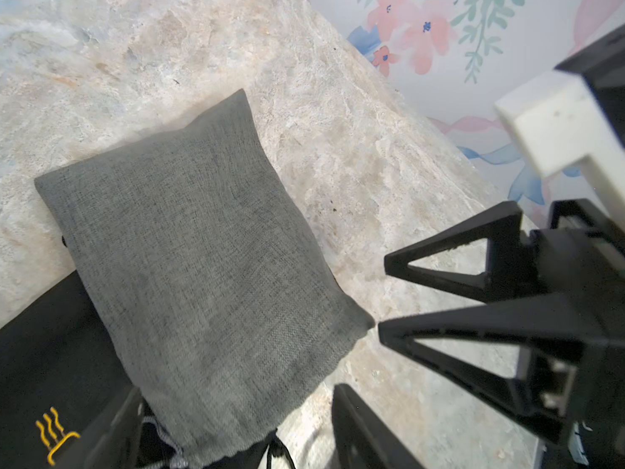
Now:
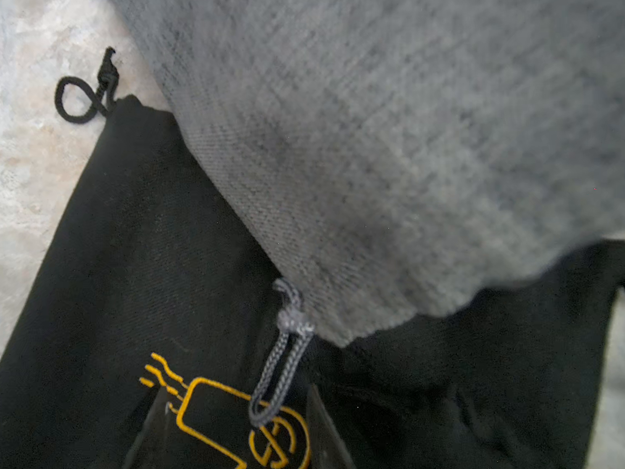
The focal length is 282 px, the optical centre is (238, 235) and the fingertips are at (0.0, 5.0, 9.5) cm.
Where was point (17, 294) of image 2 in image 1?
out of view
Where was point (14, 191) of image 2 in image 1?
[6, 262]
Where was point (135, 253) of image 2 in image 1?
[71, 342]
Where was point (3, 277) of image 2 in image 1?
out of view
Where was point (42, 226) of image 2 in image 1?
[15, 295]
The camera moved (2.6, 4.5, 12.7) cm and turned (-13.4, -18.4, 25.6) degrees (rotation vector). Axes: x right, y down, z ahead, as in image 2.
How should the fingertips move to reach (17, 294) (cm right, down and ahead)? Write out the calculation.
Match in image 1: out of view, so can't triangulate
Depth by eye ~ 13.8 cm
Right of the camera ~ -10.8 cm
Down from the camera ~ 2.7 cm
From the fingertips = (right, down, depth) - fingertips = (-10.8, 2.7, 13.8) - (0.0, 5.0, 9.5) = (-10.8, -2.3, 4.3) cm
Between the fingers? no
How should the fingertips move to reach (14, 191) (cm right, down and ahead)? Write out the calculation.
Match in image 1: (6, 262)
Lens distortion: small
Without the rotation = (6, 262) rotated by (13.4, 18.4, -25.6) degrees = (145, 260)
Parallax in x = 145 - 14 = 131 px
Pixels from centre = 145 - 238 = -93 px
Depth = (focal length * move right - pixels from centre * move ahead) / parallax = (282 * 2.6 - (-93) * 12.7) / 131 = (733.2 - (-1181.1)) / 131 = 1914.3 / 131 = 14.6 cm
Right of the camera ~ -11.6 cm
Down from the camera ~ -2.1 cm
From the fingertips = (right, down, depth) - fingertips = (-11.6, -2.1, 14.6) - (0.0, 5.0, 9.5) = (-11.6, -7.1, 5.1) cm
Between the fingers? no
